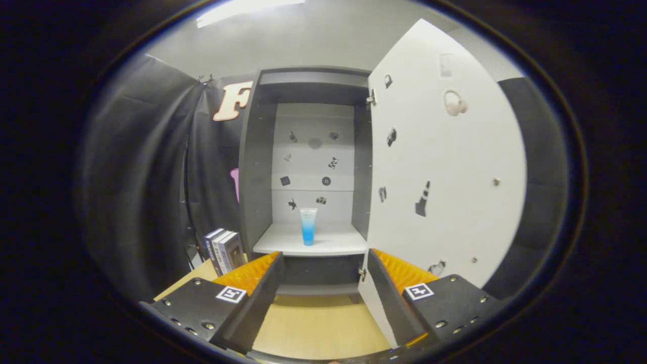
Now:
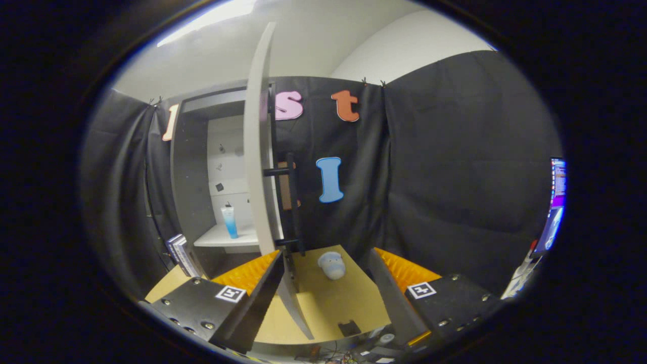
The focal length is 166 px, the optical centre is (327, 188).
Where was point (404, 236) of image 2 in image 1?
hidden
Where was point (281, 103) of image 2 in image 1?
hidden
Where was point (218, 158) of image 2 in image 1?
[287, 148]
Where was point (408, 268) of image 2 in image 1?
on the gripper
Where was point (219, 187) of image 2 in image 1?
[285, 180]
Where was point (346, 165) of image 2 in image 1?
hidden
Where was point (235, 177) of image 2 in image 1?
[306, 171]
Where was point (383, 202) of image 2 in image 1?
hidden
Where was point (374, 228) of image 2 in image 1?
hidden
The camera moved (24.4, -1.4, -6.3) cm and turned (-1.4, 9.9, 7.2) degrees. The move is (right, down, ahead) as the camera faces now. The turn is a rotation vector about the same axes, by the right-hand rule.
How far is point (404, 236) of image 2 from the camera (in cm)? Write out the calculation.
In image 1: hidden, so can't triangulate
Depth: about 107.7 cm
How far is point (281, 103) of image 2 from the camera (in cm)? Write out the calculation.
In image 1: hidden, so can't triangulate
Depth: about 88.9 cm
